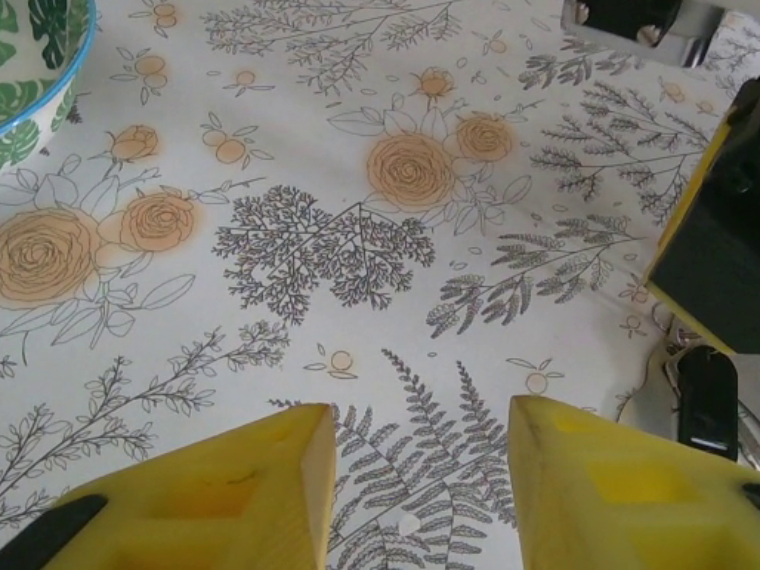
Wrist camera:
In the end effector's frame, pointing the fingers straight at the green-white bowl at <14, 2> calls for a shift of 16.2cm left and 5.0cm up.
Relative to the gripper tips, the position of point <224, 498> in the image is lower.
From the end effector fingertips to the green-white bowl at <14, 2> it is 24.2cm.
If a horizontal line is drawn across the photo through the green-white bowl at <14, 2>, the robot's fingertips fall below it.
